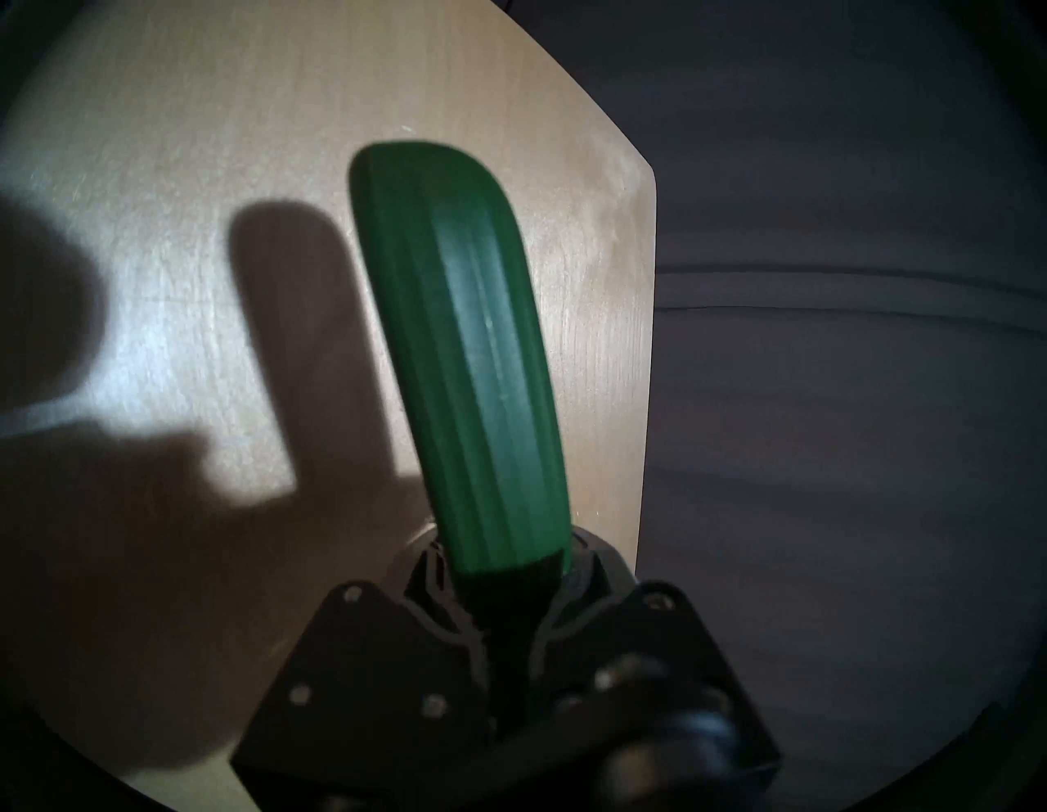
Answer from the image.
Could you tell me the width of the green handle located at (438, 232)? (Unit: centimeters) 2.7
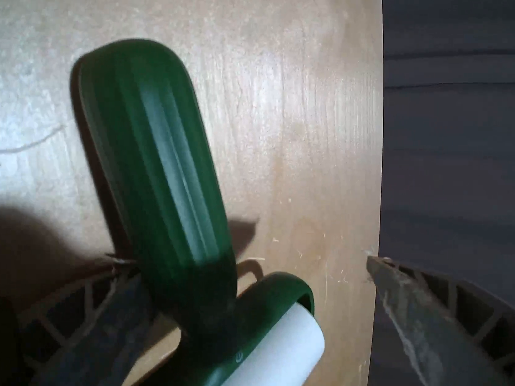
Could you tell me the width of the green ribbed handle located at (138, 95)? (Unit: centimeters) 3.0
